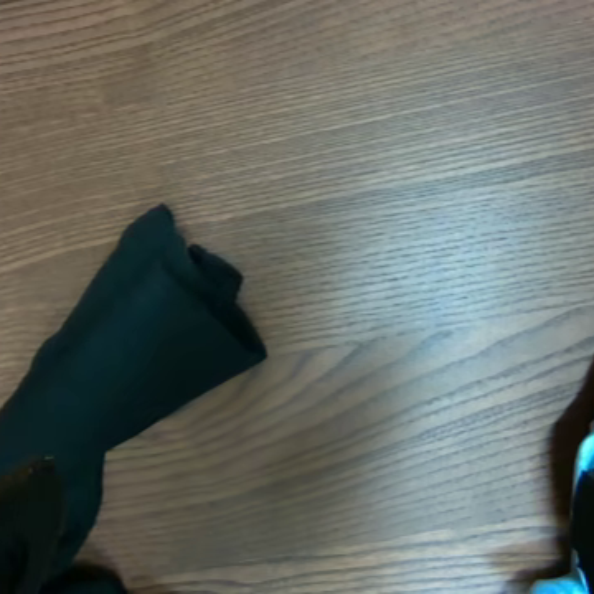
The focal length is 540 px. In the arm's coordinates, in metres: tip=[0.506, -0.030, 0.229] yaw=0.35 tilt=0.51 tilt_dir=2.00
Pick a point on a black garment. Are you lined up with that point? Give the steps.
Black garment: at (155, 340)
Spot straight below the gripper: (335, 373)
Offset right in the picture ≈ -0.095 m
Offset up in the picture ≈ 0.021 m
Picture right, in the arm's axes = (cos(yaw), sin(yaw)) = (cos(0.35), sin(0.35)) = (0.939, 0.343)
Picture up, in the arm's axes = (-sin(yaw), cos(yaw)) = (-0.343, 0.939)
Move = offset right × picture right + offset up × picture up = -0.095 × (0.939, 0.343) + 0.021 × (-0.343, 0.939) = (-0.096, -0.013) m
New position = tip + move = (0.506, -0.030) + (-0.096, -0.013) = (0.410, -0.043) m
Length of the move = √((-0.096)² + (-0.013)²) = 0.097 m
Lined up (within 0.02 m)? 0.097 ≥ 0.02, so no
